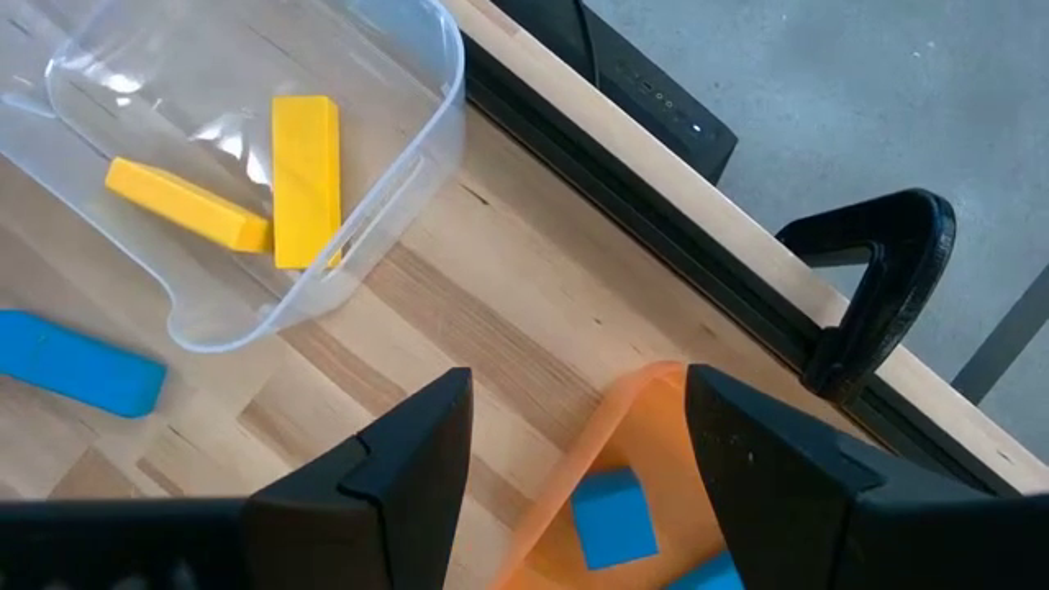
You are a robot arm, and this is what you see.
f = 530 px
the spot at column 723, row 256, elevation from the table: 19 millimetres
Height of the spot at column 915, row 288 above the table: 47 millimetres
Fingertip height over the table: 142 millimetres
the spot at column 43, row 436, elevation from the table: 0 millimetres
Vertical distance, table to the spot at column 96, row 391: 15 millimetres
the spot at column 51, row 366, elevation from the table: 15 millimetres
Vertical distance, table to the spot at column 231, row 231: 33 millimetres
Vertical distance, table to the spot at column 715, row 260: 17 millimetres
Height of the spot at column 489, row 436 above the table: 0 millimetres
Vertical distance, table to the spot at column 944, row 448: 23 millimetres
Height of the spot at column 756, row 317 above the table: 16 millimetres
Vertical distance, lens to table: 251 millimetres
